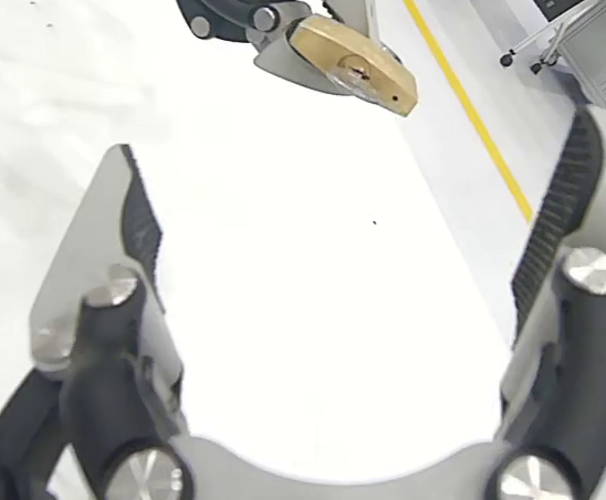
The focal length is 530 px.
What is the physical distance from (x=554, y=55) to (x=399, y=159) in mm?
3135

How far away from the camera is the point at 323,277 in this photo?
1.375 feet

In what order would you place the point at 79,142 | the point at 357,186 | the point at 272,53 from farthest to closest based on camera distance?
the point at 357,186
the point at 79,142
the point at 272,53

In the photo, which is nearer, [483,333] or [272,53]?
[272,53]

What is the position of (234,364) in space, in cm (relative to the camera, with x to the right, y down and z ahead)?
(-4.0, 7.0, 35.3)

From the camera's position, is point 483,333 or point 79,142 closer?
point 79,142

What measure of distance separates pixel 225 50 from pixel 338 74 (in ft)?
1.078

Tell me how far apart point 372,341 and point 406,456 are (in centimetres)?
8.0

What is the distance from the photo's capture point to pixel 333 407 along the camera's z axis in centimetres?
37.9

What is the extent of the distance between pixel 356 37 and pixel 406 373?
1.017ft

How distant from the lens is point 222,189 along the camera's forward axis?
40.1 centimetres

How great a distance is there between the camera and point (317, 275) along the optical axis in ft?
1.371

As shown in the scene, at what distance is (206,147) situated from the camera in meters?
0.409

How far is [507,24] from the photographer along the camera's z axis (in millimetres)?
2984

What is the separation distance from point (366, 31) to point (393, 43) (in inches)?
84.67

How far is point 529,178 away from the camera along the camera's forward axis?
2.230 meters

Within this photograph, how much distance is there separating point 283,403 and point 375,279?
0.136 meters

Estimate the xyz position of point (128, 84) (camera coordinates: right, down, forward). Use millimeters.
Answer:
(-133, -127, 393)

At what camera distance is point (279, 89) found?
0.481 meters

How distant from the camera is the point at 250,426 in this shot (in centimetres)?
34.2

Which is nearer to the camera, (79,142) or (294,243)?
(79,142)

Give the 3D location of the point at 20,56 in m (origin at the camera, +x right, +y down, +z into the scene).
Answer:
(-0.200, -0.135, 0.353)

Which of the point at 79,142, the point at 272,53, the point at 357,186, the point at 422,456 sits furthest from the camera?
the point at 357,186
